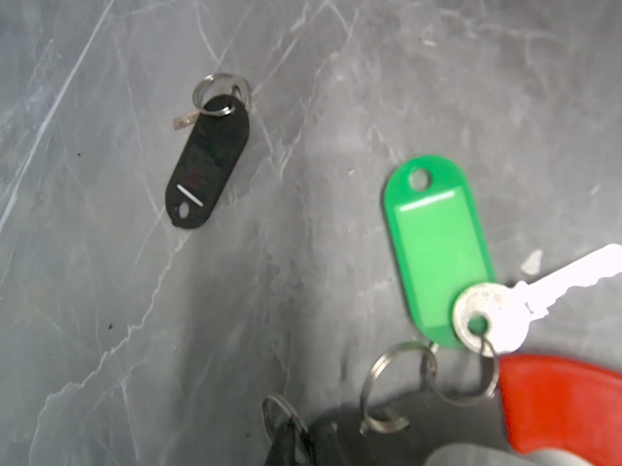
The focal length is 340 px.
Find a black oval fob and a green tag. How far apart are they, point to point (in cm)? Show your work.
Black oval fob: at (221, 133), depth ≈ 12.0 cm
Green tag: at (428, 200), depth ≈ 9.1 cm
Difference across the image ≈ 6.8 cm
Depth difference = 12.0 - 9.1 = 2.9 cm
Total distance = √(difference across the image² + depth difference²) = √(6.8² + 2.9²) = 7.4 cm
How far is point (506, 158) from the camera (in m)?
0.09
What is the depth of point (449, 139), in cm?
9.2
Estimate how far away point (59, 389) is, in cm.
15.4
